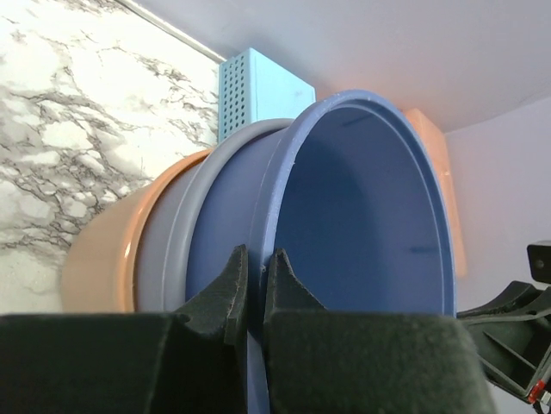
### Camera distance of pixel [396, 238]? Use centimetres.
31.6 centimetres

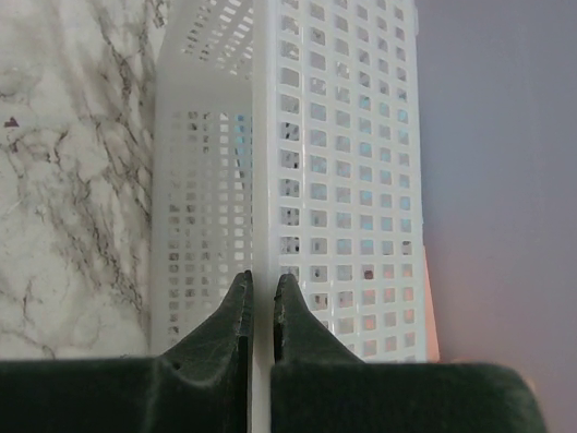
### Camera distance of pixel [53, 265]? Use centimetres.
30.9 centimetres

